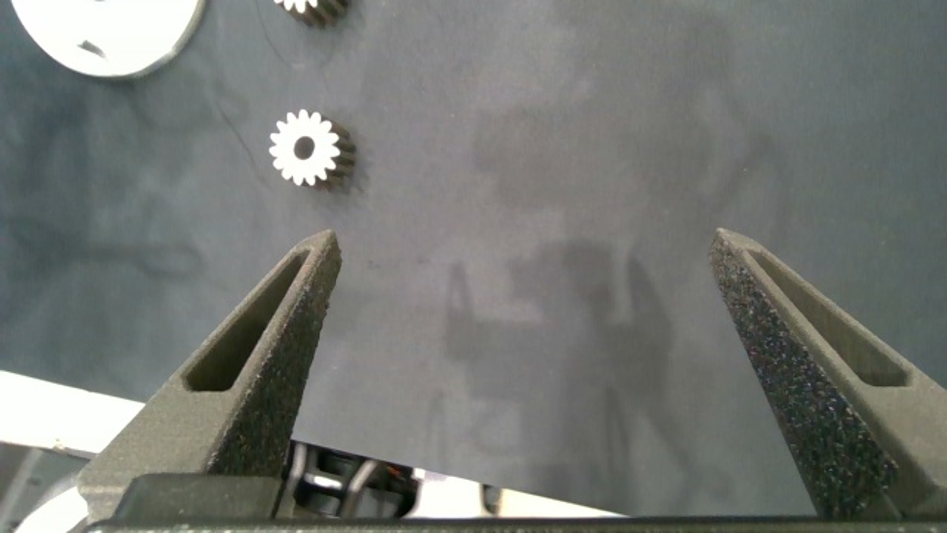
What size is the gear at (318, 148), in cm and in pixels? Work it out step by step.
True size ≈ 4.4 cm
Edge pixels: (274, 144), (352, 152)
Apparent size = √((352 − 274)² + (152 − 144)²) = 78 px
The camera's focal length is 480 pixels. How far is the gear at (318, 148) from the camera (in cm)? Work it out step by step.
Depth = focal length × true size ÷ apparent size = 480 × 4.4 ÷ 78 = 27.1 cm
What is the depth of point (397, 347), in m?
0.297
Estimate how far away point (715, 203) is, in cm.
26.4
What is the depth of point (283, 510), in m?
0.069
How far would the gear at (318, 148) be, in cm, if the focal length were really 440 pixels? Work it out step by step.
Depth = focal length × true size ÷ apparent size = 440 × 4.4 ÷ 78 = 24.8 cm
